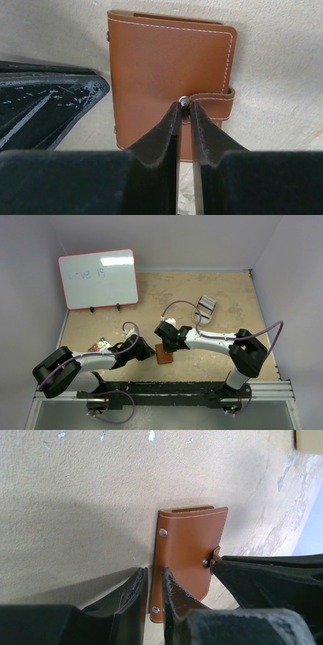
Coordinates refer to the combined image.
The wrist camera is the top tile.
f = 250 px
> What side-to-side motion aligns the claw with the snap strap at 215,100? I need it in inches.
right: 0.7 in
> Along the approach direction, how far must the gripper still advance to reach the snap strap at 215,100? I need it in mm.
about 7 mm
